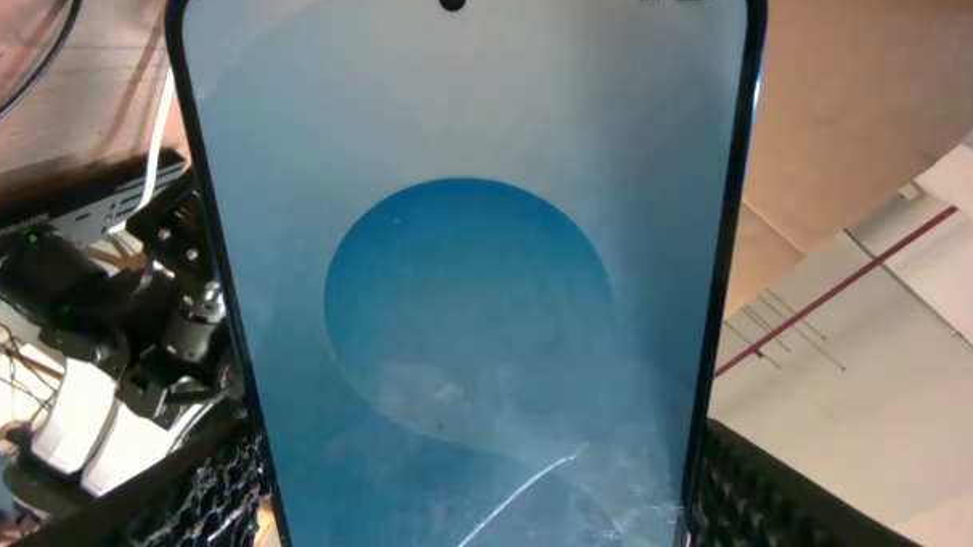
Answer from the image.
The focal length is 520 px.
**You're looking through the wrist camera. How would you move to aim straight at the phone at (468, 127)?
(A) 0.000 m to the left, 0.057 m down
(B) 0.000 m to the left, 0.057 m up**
(B) 0.000 m to the left, 0.057 m up

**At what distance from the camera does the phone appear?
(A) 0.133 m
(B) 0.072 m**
(B) 0.072 m

